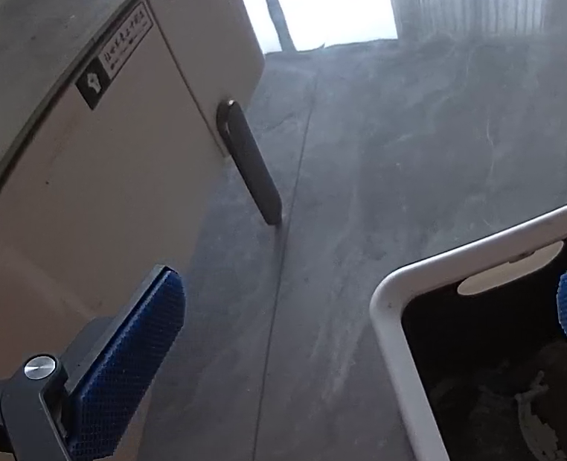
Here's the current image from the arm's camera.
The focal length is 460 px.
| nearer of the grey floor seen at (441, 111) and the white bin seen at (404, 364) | the white bin |
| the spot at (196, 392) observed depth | 54.6 cm |
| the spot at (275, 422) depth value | 49.6 cm |
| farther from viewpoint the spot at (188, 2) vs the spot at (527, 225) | the spot at (188, 2) |
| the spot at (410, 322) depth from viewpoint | 26.6 cm |
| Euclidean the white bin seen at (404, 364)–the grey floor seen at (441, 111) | 55.1 cm |
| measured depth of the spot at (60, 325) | 27.7 cm |
